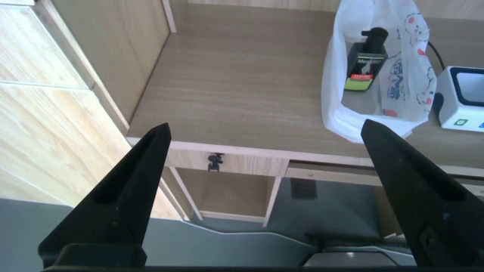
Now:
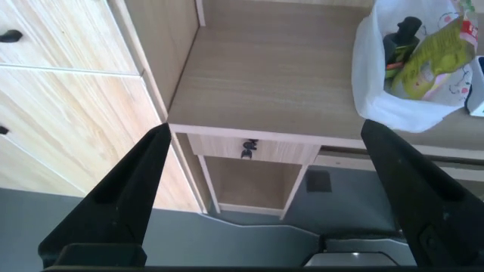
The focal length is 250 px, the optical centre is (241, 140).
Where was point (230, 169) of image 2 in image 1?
[212, 176]
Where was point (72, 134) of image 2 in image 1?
[34, 145]
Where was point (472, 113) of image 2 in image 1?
[443, 126]
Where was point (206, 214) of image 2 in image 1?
[188, 221]
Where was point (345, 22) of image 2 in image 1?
[322, 28]
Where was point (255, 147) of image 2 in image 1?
[221, 161]
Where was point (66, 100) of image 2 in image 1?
[20, 113]
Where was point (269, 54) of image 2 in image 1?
[240, 63]
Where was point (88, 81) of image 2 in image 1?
[38, 94]
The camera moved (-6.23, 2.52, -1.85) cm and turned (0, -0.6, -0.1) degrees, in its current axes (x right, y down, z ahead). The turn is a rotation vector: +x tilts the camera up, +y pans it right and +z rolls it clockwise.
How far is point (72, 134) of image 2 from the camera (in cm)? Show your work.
In image 1: (34, 145)
Lens distortion: small
With the camera's turn undone = (34, 145) rotated by (0, 0.6, 0.1) degrees = (38, 145)
Shift in x = 38 - 72 = -34 px
Pixels from centre = 38 - 241 = -203 px
Depth = (focal length * move right - pixels from centre * move ahead) / shift = (250 * (-6.23) - (-203) * (-1.85)) / (-34) = (-1557.5 - 375.55) / (-34) = -1933.05 / (-34) = 56.9 cm
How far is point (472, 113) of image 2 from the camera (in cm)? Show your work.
In image 1: (443, 126)
Lens distortion: small
With the camera's turn undone = (443, 126) rotated by (0, 0.6, 0.1) degrees = (447, 126)
Shift in x = 447 - 472 = -25 px
Pixels from centre = 447 - 241 = 206 px
Depth = (focal length * move right - pixels from centre * move ahead) / shift = (250 * (-6.23) - 206 * (-1.85)) / (-25) = (-1557.5 - (-381.1)) / (-25) = -1176.4 / (-25) = 47.1 cm
